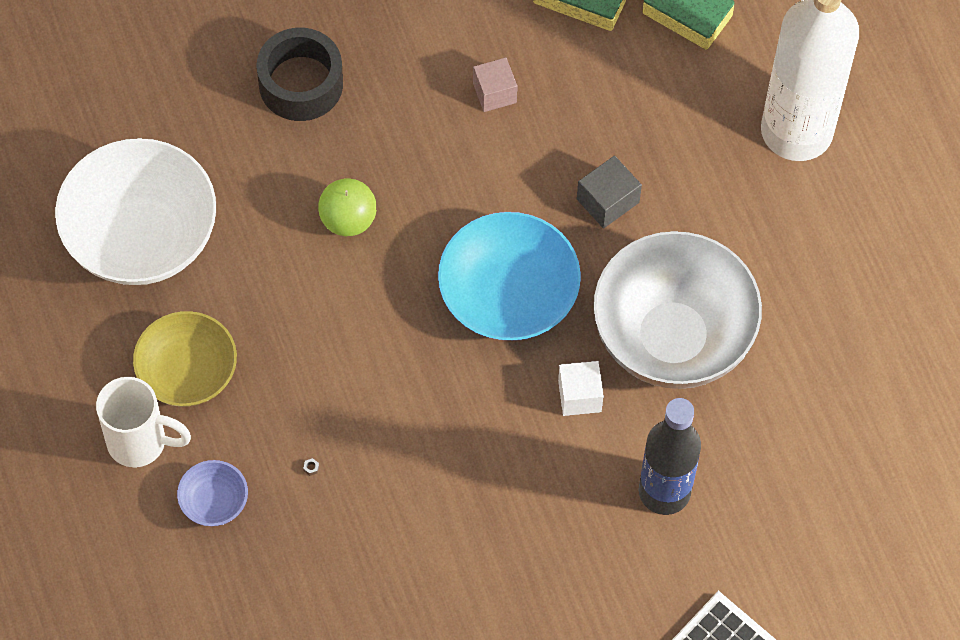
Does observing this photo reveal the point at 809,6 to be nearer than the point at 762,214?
Yes

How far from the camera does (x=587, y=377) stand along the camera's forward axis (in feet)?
10.712

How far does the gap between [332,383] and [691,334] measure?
421 mm

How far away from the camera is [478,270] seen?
3365 mm

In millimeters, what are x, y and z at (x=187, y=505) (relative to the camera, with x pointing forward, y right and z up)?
(3229, -330, -209)

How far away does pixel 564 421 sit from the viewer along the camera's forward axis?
3290 mm

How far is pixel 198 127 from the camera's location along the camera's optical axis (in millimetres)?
3446

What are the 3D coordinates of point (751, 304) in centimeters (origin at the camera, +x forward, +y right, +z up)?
(329.8, 31.3, 1.8)

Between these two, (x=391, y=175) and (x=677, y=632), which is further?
(x=391, y=175)

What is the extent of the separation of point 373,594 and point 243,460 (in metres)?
0.220

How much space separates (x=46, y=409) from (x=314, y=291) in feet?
1.115

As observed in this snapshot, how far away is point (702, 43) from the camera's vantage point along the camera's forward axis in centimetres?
348.9

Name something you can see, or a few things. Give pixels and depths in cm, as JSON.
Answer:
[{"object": "block", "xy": [609, 191], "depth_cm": 336.1}, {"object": "bowl", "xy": [136, 211], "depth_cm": 339.3}]

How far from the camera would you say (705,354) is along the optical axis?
3321 mm

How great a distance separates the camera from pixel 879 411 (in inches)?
129.92

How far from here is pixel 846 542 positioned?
10.604 ft

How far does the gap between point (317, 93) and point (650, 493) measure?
2.093ft
